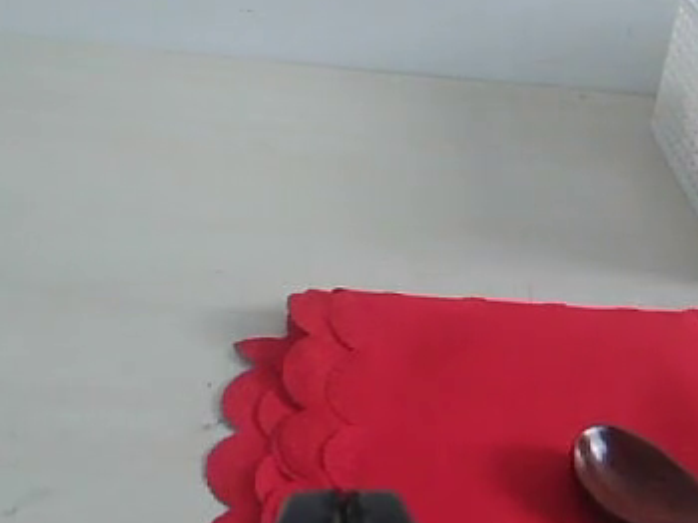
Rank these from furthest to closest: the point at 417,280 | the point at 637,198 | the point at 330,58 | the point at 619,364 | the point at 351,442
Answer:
1. the point at 330,58
2. the point at 637,198
3. the point at 417,280
4. the point at 619,364
5. the point at 351,442

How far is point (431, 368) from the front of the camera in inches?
15.78

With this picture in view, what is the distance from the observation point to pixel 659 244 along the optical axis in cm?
52.2

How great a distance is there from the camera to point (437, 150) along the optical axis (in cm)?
58.9

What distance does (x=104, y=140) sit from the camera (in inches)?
21.80

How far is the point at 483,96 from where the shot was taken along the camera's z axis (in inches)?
26.14

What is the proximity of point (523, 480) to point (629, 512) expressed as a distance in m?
0.038

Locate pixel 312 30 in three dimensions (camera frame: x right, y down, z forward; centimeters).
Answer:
(-2.5, -15.3, 66.3)

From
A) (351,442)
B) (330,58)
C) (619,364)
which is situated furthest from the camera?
(330,58)

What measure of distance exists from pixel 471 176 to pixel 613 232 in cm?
8.6

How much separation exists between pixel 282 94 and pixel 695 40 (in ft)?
0.817

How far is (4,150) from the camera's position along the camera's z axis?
53.3cm

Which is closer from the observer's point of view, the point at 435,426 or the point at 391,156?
the point at 435,426

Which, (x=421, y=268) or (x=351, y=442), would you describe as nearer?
(x=351, y=442)

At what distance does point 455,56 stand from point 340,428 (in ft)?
1.238

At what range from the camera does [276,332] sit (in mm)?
424

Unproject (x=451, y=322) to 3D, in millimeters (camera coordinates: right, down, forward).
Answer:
(45, 27, 427)

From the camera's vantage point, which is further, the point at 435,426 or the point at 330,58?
the point at 330,58

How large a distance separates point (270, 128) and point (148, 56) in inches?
4.86

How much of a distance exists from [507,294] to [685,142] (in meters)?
0.186

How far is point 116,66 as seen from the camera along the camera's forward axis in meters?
0.641

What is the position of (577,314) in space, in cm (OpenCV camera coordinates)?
(10.3, 2.4, 44.5)

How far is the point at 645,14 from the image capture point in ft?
2.169
